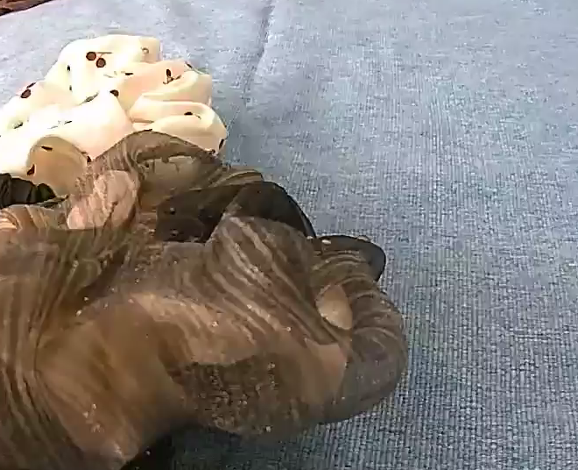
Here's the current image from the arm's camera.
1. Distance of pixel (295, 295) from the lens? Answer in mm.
84 mm
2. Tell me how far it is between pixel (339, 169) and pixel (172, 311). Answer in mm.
110 mm
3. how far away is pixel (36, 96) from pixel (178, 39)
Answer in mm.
134 mm
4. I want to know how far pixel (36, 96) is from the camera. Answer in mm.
152 mm
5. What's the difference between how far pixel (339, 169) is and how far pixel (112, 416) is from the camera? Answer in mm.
108 mm
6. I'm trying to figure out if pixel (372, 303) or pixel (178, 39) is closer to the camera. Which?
pixel (372, 303)
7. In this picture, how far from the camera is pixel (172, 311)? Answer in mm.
74 mm
